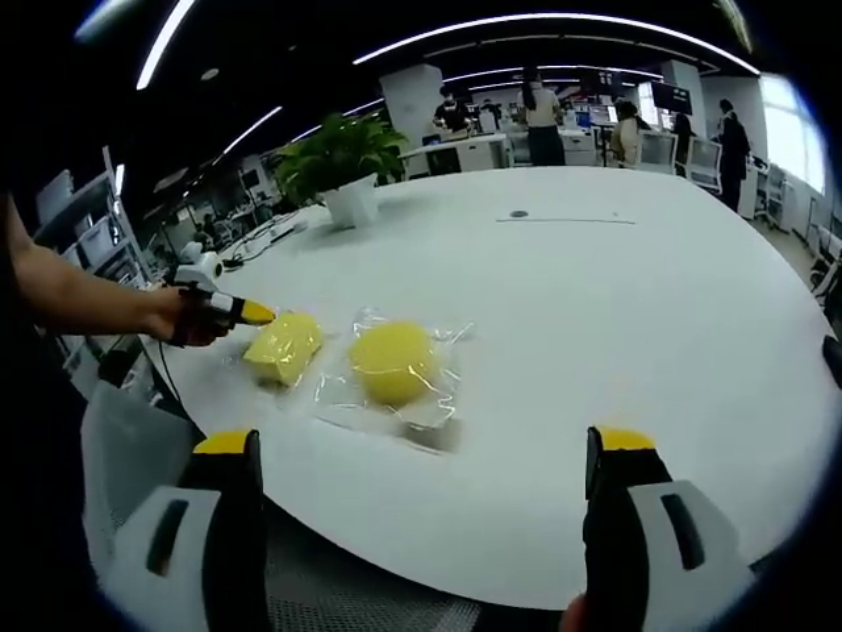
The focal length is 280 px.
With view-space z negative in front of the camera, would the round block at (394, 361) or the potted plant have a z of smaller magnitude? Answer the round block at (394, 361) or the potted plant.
the round block
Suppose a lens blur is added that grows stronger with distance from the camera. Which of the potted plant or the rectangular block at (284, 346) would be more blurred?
the potted plant
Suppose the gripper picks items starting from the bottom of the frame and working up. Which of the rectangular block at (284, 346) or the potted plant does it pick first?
the rectangular block
